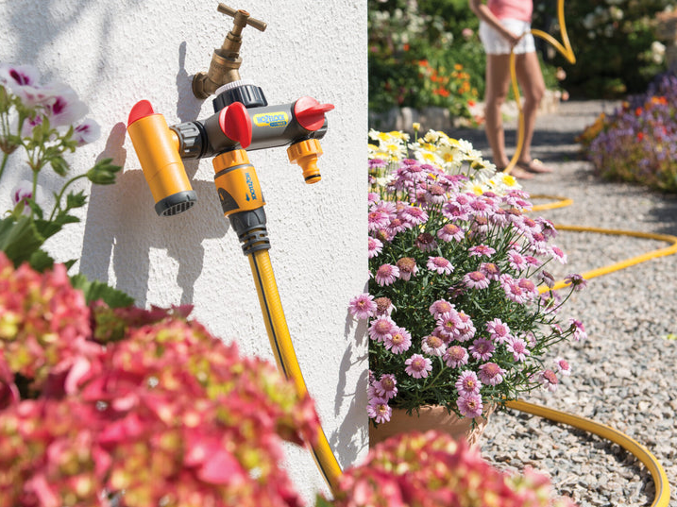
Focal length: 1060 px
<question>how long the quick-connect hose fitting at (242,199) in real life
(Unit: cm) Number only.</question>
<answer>8.2</answer>
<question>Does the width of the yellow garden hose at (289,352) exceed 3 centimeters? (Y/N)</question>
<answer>N</answer>
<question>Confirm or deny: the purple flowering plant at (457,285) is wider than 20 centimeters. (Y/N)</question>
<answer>Y</answer>
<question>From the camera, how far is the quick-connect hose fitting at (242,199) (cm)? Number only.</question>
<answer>82.9</answer>
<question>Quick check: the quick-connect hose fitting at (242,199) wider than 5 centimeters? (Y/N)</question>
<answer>N</answer>
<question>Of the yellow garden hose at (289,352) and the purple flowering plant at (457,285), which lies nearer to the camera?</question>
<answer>yellow garden hose</answer>
